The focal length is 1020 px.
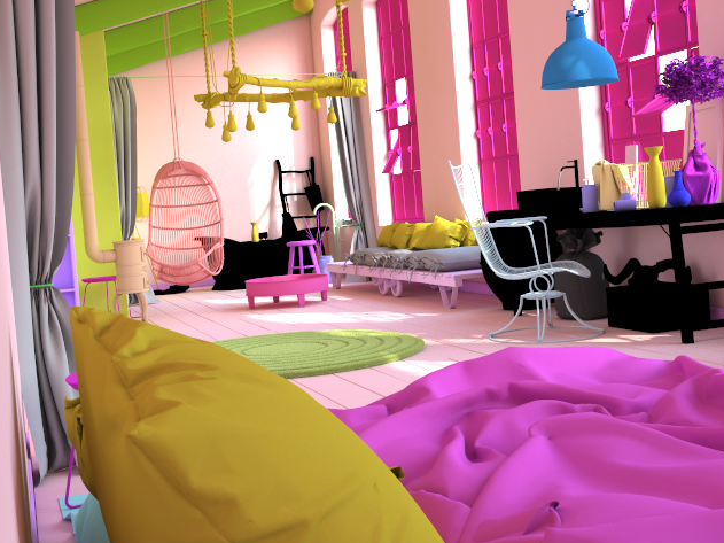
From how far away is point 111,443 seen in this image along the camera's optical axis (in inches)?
54.3

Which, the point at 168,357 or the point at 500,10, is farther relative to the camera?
the point at 500,10

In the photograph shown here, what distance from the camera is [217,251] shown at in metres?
10.9

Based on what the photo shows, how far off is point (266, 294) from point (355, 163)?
3403 millimetres

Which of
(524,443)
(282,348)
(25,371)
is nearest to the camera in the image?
(524,443)

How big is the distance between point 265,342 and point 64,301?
3099mm

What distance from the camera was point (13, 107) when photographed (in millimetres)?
4126

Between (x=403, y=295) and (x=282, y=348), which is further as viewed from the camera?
(x=403, y=295)

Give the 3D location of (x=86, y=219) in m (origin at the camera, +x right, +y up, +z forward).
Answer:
(-2.58, 0.48, 9.41)

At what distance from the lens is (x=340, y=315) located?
929cm

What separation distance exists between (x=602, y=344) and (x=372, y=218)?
22.9ft

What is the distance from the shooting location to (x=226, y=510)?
1197mm

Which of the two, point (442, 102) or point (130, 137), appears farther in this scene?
point (130, 137)

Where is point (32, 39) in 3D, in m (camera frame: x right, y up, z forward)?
(-1.37, 0.96, 4.15)

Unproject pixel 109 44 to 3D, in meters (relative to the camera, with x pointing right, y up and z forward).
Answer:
(-2.98, 2.68, 11.83)

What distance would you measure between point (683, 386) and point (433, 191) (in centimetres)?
867

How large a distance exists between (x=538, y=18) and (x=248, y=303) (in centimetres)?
449

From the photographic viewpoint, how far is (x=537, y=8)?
8.75m

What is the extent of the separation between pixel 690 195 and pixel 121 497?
5.60 meters

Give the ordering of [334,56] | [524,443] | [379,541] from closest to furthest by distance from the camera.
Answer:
[379,541] → [524,443] → [334,56]

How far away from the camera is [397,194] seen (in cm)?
1286

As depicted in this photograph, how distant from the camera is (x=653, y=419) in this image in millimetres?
2599

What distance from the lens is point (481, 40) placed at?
33.7 ft
